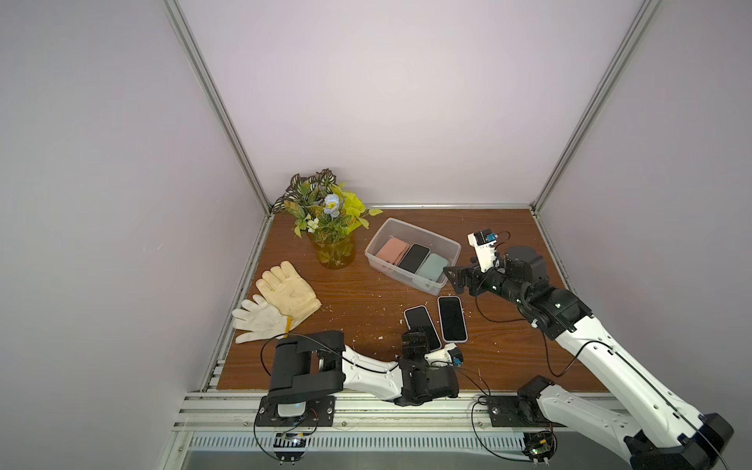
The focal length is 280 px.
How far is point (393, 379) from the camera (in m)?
0.552
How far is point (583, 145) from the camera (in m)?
0.985
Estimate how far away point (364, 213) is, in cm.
91.3
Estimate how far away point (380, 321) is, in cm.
91.6
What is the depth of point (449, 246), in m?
0.995
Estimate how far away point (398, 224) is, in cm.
106.7
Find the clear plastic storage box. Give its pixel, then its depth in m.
(418, 258), 1.048 m
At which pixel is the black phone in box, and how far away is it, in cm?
(413, 261), 104.6 cm
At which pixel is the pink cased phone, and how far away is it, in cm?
(393, 251), 106.6 cm
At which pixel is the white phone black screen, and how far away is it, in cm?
(451, 310), 91.8 cm
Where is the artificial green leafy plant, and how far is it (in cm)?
(325, 210), 87.1 cm
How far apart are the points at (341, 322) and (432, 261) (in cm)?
38.8
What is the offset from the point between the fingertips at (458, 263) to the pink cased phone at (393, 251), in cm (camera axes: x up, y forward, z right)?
0.8, 33.6, -15.7
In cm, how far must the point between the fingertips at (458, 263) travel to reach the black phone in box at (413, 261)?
32.9
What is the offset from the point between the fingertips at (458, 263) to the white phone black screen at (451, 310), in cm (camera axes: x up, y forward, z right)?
-17.2, 18.8, 2.6
